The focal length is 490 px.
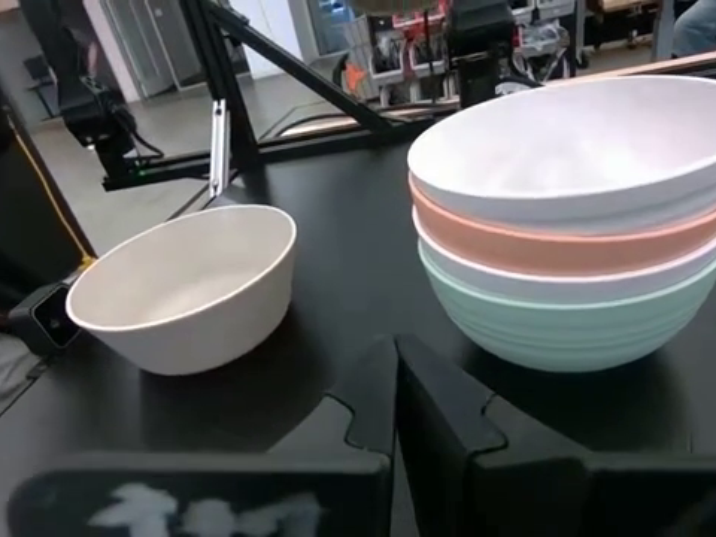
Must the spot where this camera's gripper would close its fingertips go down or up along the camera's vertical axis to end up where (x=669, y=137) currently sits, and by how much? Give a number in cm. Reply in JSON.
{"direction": "up", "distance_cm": 8.4}

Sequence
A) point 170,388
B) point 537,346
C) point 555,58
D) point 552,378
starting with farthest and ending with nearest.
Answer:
1. point 555,58
2. point 170,388
3. point 552,378
4. point 537,346

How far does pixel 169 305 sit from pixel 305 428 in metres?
0.375

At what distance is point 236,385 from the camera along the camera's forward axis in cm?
31.9

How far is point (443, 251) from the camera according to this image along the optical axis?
0.224m

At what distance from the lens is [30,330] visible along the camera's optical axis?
14.92 inches

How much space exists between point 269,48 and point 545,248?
571mm

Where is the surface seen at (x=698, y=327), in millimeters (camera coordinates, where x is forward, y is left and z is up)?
(275, -193, -34)

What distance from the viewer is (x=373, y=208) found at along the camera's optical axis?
0.508 metres

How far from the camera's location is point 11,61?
4.047 m

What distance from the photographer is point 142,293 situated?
39.3 cm

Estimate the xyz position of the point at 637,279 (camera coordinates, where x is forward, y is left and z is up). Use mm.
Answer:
(184, -106, -4)

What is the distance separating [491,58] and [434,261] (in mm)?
477

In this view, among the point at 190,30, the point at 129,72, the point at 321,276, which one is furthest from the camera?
the point at 129,72

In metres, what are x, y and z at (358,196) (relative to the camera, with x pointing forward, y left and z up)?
(0.544, 0.000, 0.081)

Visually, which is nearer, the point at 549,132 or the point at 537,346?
the point at 537,346

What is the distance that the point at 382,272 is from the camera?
1.313ft

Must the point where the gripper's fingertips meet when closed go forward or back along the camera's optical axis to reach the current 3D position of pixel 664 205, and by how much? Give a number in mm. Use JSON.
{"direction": "forward", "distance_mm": 60}

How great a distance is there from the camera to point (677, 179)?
0.539 feet

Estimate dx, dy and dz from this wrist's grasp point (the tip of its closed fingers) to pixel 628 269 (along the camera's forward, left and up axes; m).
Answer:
(0.075, -0.095, 0.018)

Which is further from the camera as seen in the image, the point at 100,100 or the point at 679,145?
the point at 100,100

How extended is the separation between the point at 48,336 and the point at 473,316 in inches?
13.55

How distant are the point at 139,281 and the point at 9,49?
4956 mm

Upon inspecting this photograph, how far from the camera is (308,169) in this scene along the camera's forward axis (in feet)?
2.178

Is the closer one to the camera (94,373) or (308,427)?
(308,427)

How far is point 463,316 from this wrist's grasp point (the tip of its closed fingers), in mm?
138

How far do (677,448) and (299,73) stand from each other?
60.1cm
